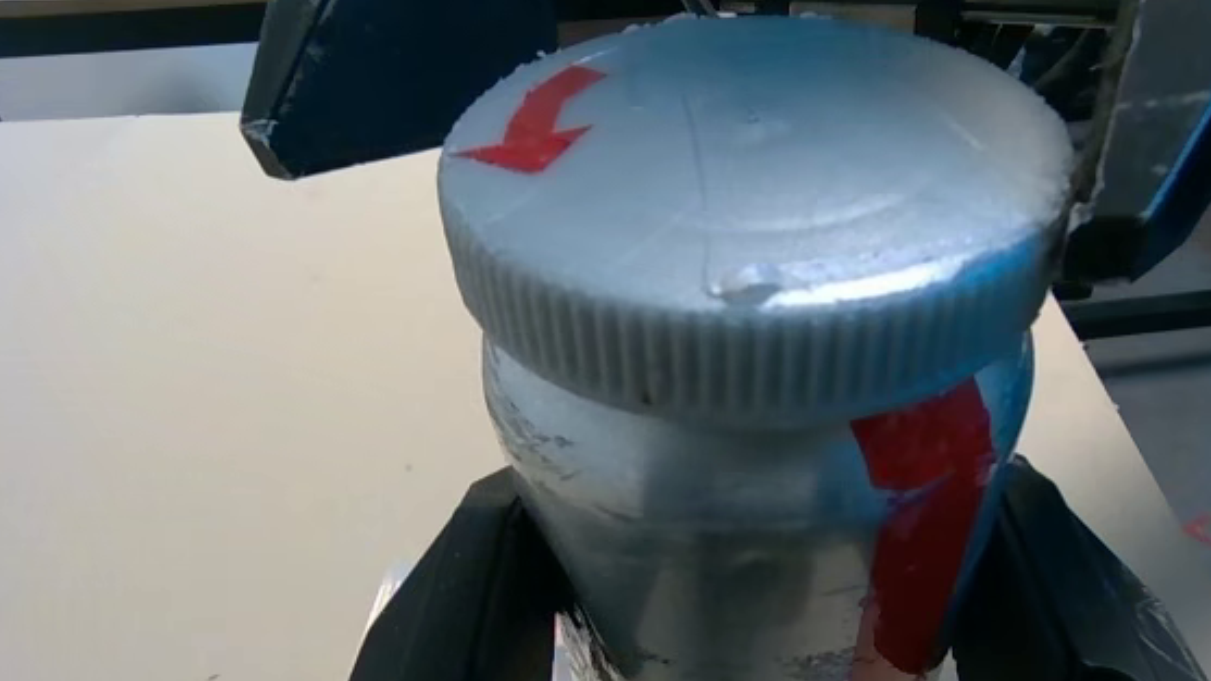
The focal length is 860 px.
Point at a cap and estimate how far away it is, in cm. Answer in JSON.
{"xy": [748, 220], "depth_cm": 7.3}
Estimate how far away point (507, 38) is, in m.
0.125
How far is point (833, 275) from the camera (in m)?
0.067
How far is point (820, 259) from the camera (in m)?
0.068
